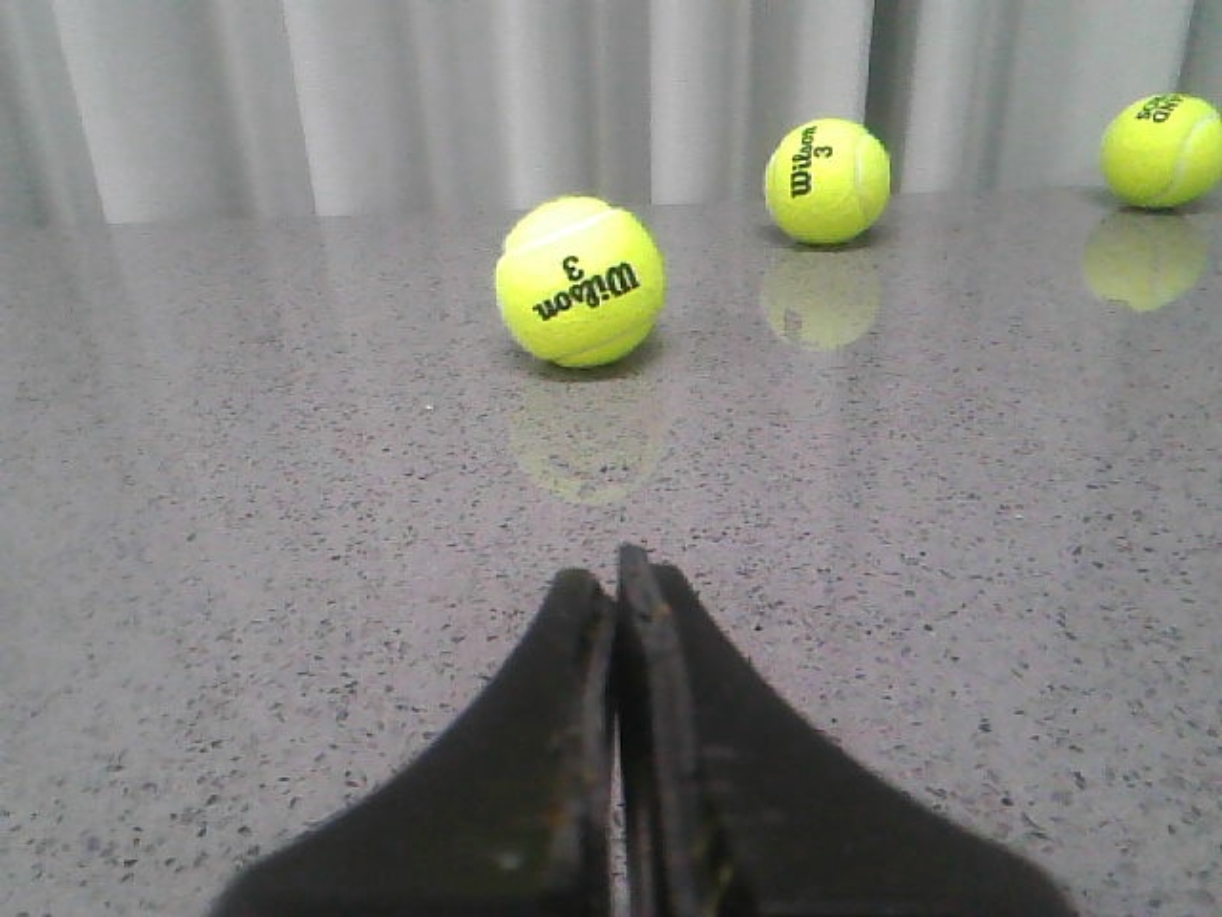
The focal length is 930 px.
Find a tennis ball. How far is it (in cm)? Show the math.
Location: (579, 268)
Edge pixels: (495, 281), (663, 281)
Size in the image = 663 - 495 = 168 px
Actual size ≈ 6.6 cm
Depth = focal length · actual size / size in the image = 930 · 6.6 / 168 = 36.5 cm
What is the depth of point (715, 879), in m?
0.064
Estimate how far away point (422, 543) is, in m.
0.276
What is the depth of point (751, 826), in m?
0.065
